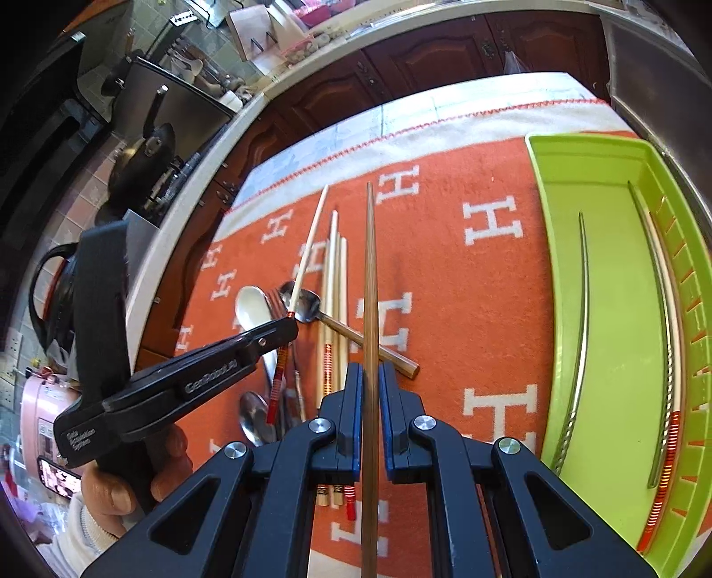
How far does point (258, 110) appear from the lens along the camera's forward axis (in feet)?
2.056

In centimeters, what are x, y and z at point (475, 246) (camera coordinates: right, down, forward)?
(8.0, -4.4, 19.0)

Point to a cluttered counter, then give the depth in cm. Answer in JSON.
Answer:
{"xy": [211, 158], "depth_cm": 49.7}

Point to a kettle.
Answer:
(58, 293)

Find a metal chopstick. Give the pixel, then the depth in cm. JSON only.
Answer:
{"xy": [584, 320], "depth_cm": 12.8}

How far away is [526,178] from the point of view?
0.188 m

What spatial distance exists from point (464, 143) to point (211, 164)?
0.554 m

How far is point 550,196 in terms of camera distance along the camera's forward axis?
16.9 cm

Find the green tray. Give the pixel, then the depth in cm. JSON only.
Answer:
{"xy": [560, 310], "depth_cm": 10.2}

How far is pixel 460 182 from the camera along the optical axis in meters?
0.221

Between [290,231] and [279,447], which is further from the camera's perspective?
[290,231]

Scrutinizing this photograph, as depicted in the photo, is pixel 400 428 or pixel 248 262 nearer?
pixel 400 428

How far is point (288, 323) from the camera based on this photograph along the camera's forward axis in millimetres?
186

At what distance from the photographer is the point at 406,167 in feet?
0.866

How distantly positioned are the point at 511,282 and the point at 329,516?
8.32 inches

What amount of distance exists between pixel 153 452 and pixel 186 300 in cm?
46.0

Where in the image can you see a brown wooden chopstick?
[369, 266]

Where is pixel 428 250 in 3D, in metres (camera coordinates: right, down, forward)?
(0.048, -0.043, 0.208)

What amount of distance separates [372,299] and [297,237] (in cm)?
19.7

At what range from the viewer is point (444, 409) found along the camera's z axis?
0.509 ft

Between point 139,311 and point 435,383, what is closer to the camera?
point 435,383

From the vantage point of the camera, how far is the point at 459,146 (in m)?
0.241
